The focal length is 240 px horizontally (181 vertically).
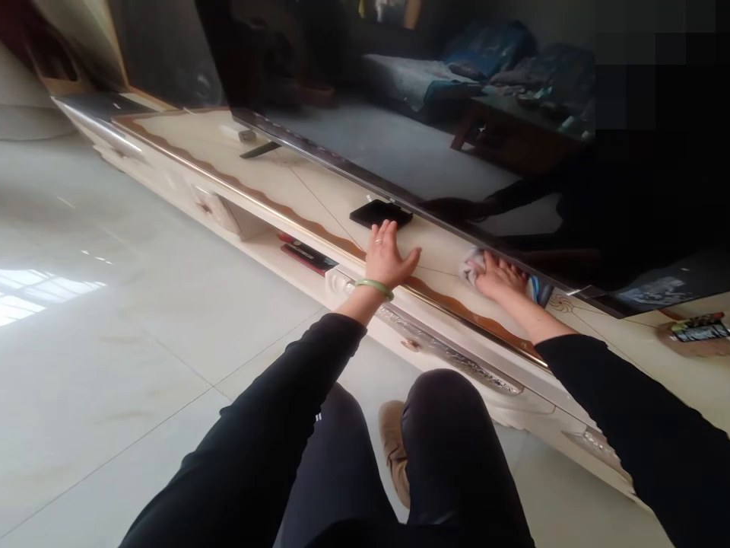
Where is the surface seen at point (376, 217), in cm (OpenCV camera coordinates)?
(2.5, -15.5, 49.1)

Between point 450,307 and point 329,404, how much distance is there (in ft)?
1.098

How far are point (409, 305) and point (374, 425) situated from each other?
478mm

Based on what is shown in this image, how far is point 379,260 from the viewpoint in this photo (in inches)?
14.69

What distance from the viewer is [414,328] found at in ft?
1.659

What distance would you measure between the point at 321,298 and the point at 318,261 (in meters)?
0.159

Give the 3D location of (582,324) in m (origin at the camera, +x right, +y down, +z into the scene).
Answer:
(0.415, 0.129, 0.407)

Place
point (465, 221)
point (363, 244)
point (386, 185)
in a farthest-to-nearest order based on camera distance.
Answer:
point (386, 185) → point (465, 221) → point (363, 244)

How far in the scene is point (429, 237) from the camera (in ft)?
1.582

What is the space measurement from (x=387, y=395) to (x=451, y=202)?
72.4cm

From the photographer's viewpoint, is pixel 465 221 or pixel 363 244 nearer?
pixel 363 244

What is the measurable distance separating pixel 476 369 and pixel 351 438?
0.289 metres

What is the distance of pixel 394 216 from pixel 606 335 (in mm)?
513

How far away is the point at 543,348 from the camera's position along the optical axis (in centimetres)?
29.2

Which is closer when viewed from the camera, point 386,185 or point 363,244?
point 363,244

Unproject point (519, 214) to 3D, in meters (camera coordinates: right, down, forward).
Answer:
(0.435, -0.221, 0.627)

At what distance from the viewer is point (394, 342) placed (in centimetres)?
62.4

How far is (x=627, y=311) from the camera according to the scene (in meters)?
0.449

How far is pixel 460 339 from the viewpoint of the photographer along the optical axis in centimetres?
44.0

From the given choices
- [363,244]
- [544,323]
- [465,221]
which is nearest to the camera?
[544,323]

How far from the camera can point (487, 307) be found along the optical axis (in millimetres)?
388

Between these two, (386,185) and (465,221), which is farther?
(386,185)

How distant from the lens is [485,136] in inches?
70.92
